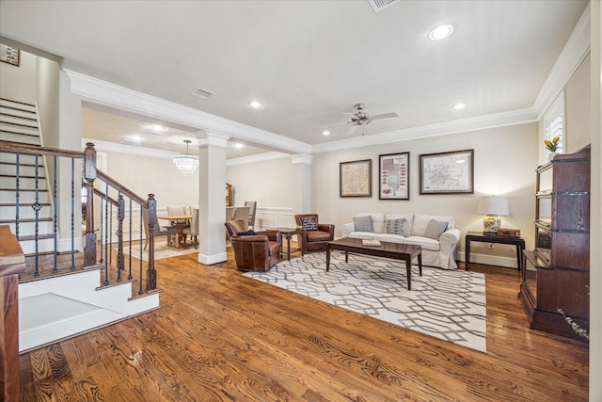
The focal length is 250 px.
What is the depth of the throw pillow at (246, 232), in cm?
441.4
